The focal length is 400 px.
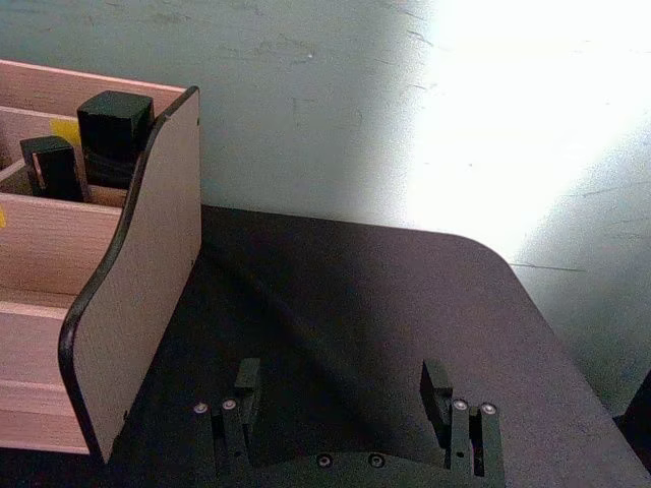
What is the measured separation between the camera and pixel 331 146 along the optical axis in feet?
1.294

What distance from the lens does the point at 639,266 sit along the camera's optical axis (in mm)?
492

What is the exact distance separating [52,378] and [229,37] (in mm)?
285

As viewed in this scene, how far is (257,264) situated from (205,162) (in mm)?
130

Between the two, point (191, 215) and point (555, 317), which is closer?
point (191, 215)

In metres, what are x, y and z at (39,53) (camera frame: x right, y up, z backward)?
(-0.241, 0.162, -0.337)

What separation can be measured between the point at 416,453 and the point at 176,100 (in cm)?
25.9

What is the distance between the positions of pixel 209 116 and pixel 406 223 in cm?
23.2

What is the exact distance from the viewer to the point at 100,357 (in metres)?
0.176

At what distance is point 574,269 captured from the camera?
0.488 m

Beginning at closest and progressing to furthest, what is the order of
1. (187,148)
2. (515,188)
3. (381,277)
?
(187,148)
(381,277)
(515,188)

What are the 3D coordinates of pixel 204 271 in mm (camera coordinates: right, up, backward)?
(-96, -23, -326)

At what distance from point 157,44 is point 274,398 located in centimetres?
30.0

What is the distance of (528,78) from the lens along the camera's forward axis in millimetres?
364

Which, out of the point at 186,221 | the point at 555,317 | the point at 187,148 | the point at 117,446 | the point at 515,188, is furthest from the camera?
the point at 555,317

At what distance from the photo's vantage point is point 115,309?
0.607 ft

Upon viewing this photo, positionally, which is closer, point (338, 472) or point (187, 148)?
point (338, 472)

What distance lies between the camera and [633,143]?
1.319ft

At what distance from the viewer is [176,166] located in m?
0.250

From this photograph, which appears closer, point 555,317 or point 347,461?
point 347,461

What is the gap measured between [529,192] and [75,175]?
1.365ft

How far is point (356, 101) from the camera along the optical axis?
0.370 m

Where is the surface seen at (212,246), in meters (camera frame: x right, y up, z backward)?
(-0.097, -0.002, -0.352)
